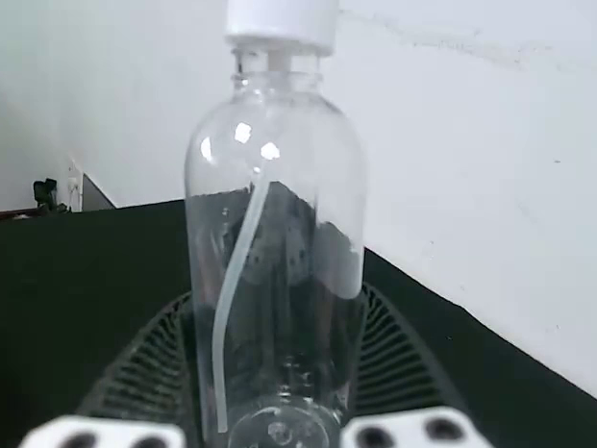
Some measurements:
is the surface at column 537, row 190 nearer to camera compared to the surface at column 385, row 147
Yes.
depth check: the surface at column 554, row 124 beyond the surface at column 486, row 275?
No.
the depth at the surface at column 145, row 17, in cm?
I'd say 68.2 centimetres.
